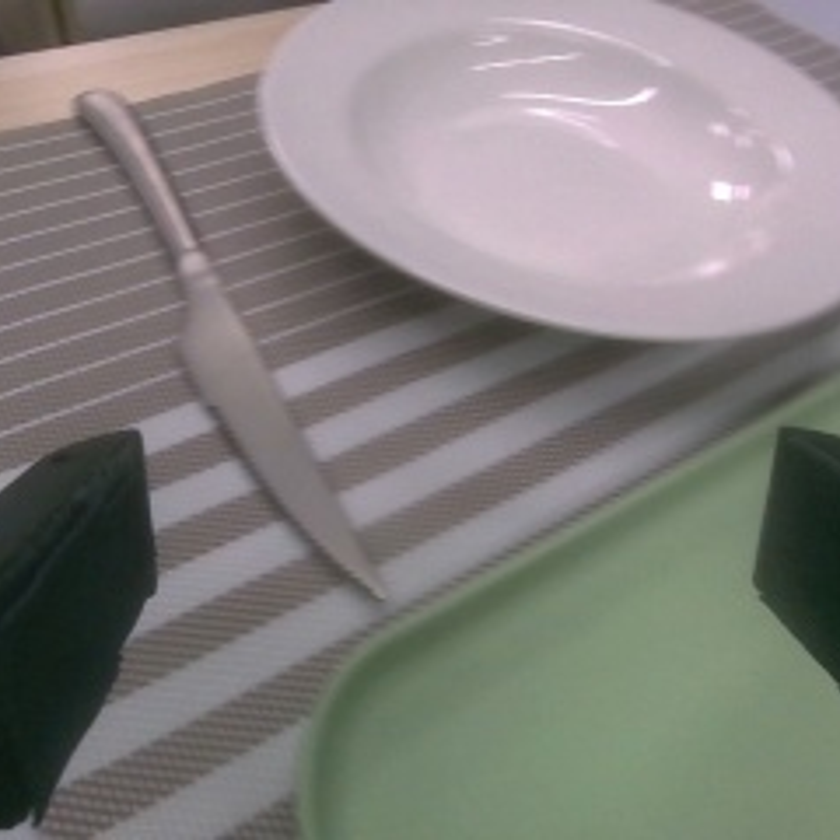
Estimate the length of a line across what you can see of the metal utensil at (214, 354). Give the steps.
Actual size ≈ 1.9 cm
Endpoints: (190, 368), (248, 337)
Size in pixels = √((248 - 190)² + (368 - 337)²) = 66 px
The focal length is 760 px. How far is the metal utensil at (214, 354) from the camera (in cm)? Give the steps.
Depth = focal length × actual size / size in pixels = 760 × 1.9 / 66 = 21.9 cm
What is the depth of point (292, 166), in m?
0.224
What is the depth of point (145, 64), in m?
0.341
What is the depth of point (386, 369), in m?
0.223
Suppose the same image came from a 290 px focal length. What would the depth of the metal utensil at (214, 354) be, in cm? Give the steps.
Depth = focal length × actual size / size in pixels = 290 × 1.9 / 66 = 8.3 cm
